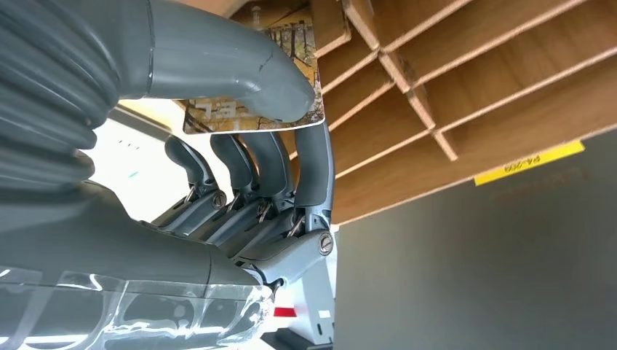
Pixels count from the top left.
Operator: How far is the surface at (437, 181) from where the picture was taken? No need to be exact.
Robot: Roughly 0.17 m.
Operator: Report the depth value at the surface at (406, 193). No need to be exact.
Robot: Approximately 0.18 m.
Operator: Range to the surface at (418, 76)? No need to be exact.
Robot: About 0.13 m.
